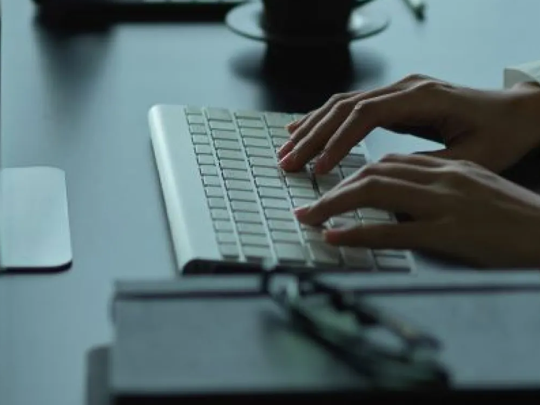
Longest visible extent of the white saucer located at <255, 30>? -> 12.3 cm
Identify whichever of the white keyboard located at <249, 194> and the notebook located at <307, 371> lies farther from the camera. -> The white keyboard
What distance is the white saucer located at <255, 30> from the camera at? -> 169.4 cm
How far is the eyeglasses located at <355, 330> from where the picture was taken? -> 109.8 cm
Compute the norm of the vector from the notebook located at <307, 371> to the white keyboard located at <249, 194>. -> 26.5 cm
